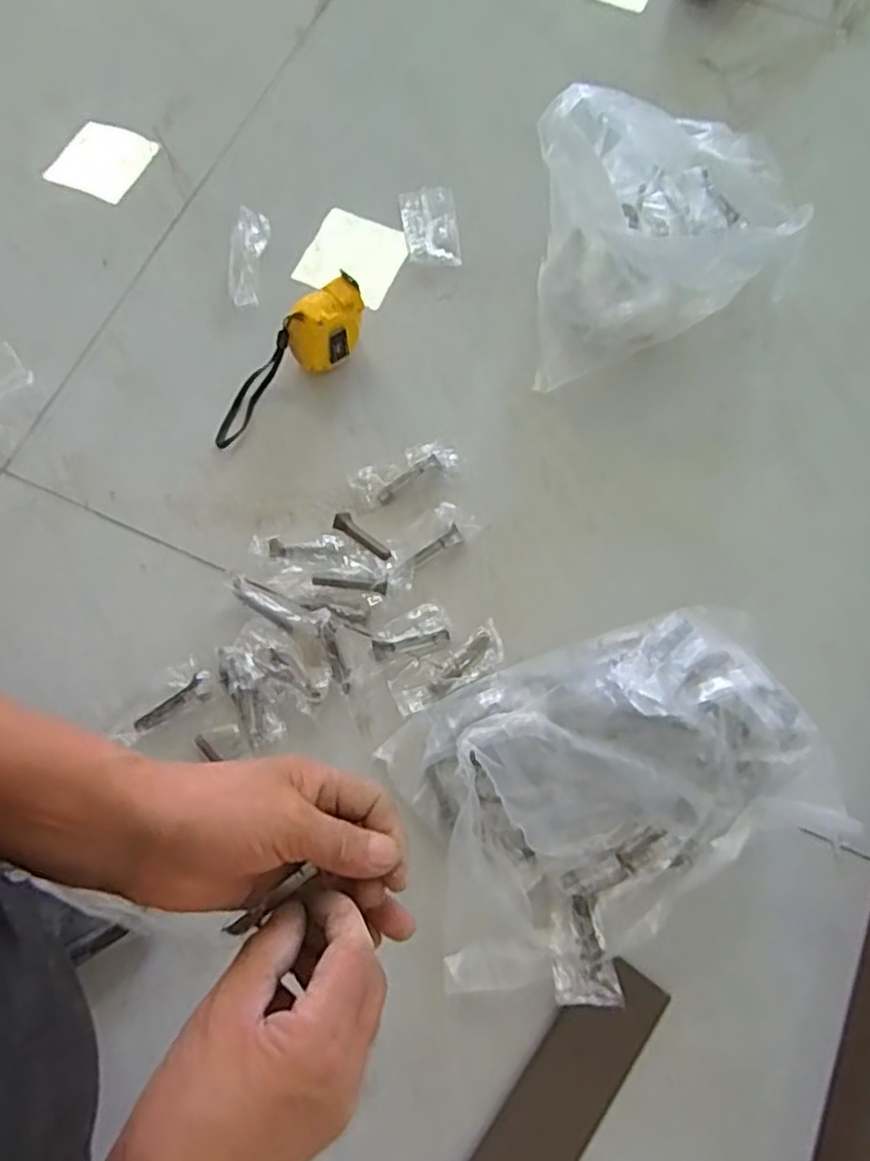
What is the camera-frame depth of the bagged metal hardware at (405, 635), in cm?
53.4
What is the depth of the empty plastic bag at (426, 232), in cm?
65.6
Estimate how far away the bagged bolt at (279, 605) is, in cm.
53.4
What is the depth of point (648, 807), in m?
0.426
